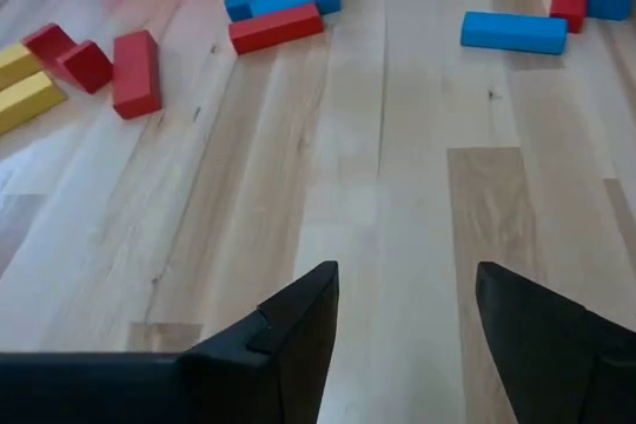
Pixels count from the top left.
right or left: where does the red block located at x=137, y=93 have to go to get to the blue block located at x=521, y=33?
right
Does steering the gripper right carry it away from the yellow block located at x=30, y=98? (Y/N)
Y
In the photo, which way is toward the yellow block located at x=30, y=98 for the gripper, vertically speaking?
up
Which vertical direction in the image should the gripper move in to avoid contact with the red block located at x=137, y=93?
down
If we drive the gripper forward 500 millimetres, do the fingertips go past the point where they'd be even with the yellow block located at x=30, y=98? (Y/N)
Y
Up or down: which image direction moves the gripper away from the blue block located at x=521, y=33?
down
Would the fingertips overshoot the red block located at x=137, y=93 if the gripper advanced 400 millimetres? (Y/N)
Y
